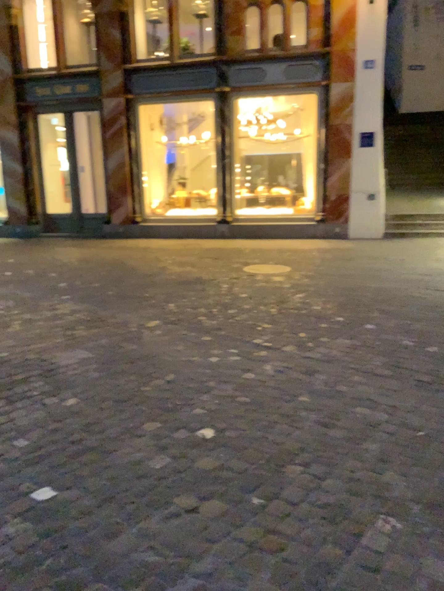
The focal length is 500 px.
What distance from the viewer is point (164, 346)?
3.93m

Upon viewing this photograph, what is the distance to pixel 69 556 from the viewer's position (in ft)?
5.65

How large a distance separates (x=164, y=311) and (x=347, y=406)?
2.47 m

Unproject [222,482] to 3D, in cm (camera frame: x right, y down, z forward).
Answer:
(0, 84, 213)

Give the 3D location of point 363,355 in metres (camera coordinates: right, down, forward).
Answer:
(1.06, 0.50, 3.69)

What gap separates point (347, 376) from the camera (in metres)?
3.30

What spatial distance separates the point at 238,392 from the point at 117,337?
1479mm

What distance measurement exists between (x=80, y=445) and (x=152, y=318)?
7.54ft

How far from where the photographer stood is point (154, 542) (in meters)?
1.78

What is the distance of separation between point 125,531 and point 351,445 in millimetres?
1164

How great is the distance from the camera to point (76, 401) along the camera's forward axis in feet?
9.66

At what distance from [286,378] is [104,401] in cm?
118

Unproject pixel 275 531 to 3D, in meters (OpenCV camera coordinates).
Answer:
(0.20, 0.90, 1.83)

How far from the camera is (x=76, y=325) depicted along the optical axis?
4.47 m

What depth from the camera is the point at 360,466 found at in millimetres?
2242

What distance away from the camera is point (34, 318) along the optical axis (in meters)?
4.68

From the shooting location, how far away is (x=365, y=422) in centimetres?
266

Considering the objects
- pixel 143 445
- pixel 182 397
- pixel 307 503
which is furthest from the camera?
pixel 182 397

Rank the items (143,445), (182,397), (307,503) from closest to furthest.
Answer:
1. (307,503)
2. (143,445)
3. (182,397)

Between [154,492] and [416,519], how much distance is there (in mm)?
1036

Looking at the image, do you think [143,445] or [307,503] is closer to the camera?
[307,503]
